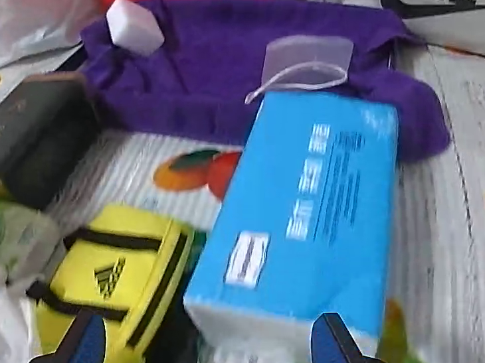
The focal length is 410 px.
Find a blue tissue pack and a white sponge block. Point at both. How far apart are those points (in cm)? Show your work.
Blue tissue pack: pixel (300, 215), depth ≈ 18.7 cm
White sponge block: pixel (134, 26), depth ≈ 39.4 cm
Difference in the image plane ≈ 23.3 cm
Depth difference = 39.4 - 18.7 = 20.7 cm
Distance = √(difference in the image plane² + depth difference²) = √(23.3² + 20.7²) = 31.2 cm
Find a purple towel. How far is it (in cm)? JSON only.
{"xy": [234, 75], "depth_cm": 37.4}
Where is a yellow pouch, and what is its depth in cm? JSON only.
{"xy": [127, 281], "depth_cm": 21.7}
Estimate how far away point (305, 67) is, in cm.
31.9
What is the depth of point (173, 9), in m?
0.459
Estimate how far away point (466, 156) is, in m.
0.264
